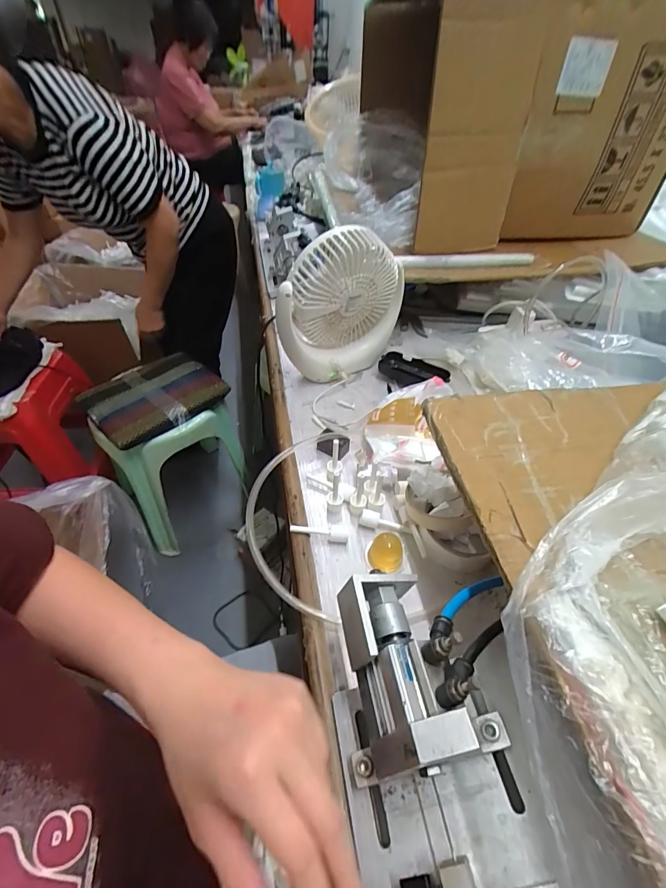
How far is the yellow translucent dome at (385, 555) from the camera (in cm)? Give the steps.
Endpoints: (384, 531), (385, 573)
Physical size ≈ 4.4 cm
Size in pixels = √((385 - 384)² + (573 - 531)²) = 42 px
Focal length ≈ 400 px
Depth = focal length · physical size / size in pixels = 400 · 4.4 / 42 = 41.9 cm
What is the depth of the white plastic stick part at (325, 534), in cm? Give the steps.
Endpoints: (290, 525), (348, 539)
Physical size ≈ 6.7 cm
Size in pixels = √((348 - 290)² + (539 - 525)²) = 60 px
Depth = focal length · physical size / size in pixels = 400 · 6.7 / 60 = 44.7 cm
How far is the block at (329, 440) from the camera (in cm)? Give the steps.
Endpoints: (318, 439), (349, 450)
Physical size ≈ 4.4 cm
Size in pixels = √((349 - 318)² + (450 - 439)²) = 33 px
Depth = focal length · physical size / size in pixels = 400 · 4.4 / 33 = 53.3 cm
